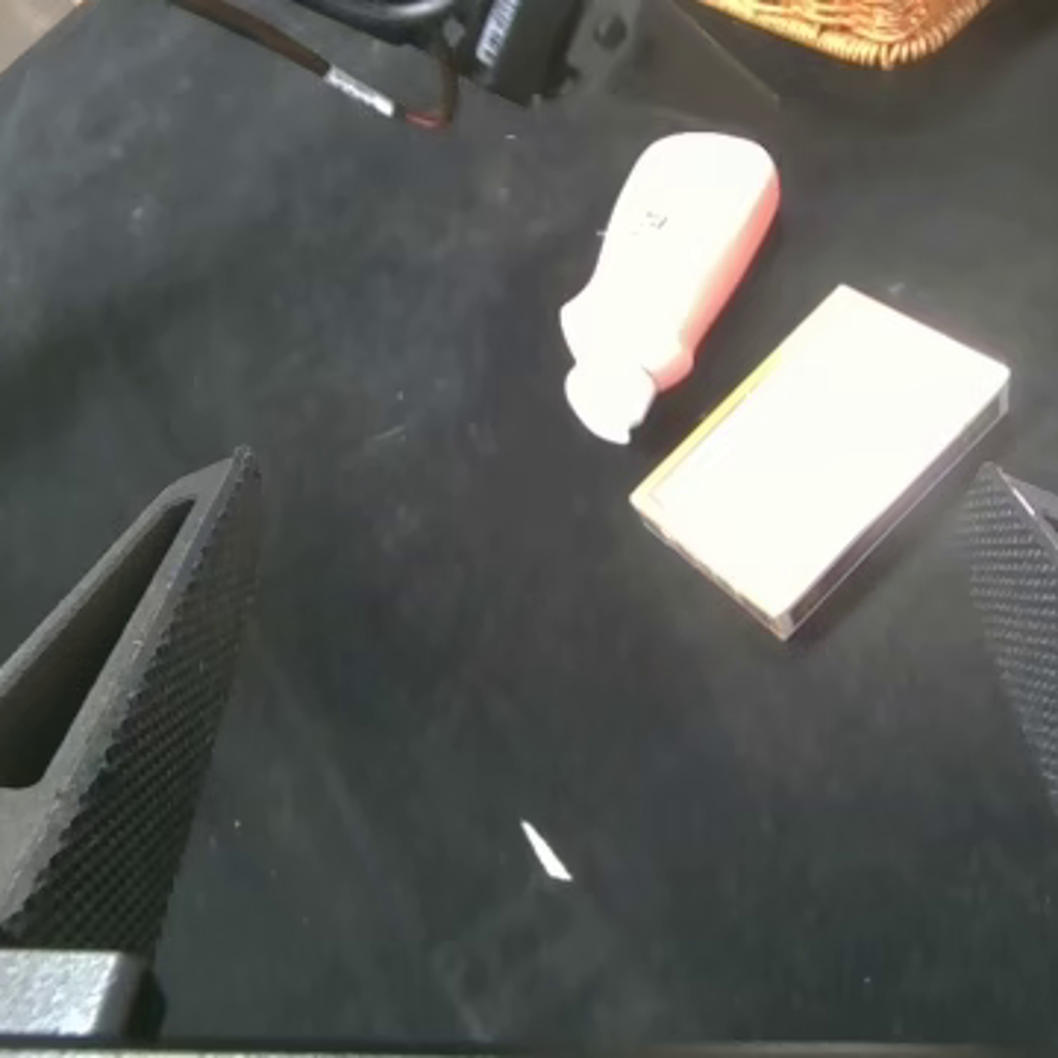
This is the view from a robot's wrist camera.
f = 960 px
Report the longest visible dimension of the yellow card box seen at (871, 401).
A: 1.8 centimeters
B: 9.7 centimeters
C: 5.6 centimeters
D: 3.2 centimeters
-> B
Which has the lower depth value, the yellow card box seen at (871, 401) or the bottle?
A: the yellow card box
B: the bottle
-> A
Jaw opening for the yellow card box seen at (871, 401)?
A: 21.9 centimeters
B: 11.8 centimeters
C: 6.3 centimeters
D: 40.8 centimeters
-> C
